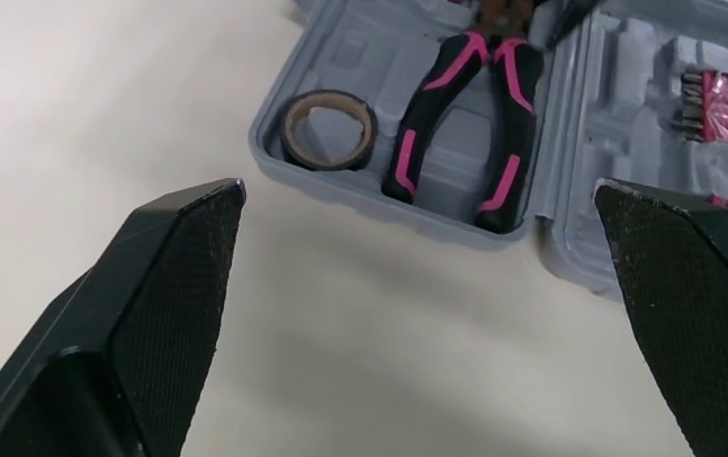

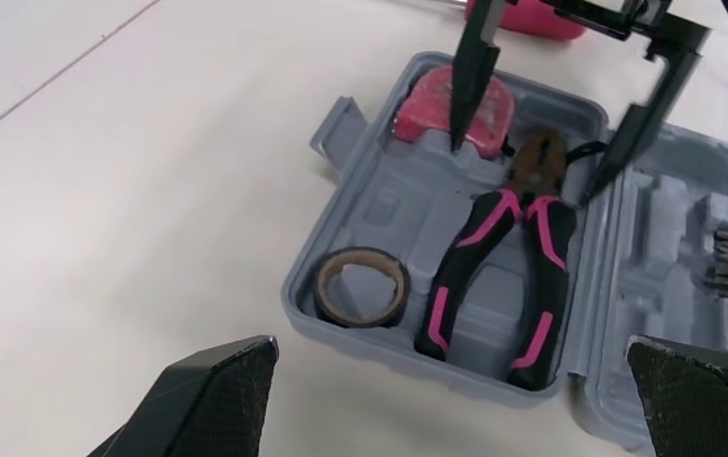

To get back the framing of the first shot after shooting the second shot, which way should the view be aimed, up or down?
down

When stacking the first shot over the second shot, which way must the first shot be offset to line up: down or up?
down

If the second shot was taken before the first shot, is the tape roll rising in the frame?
yes

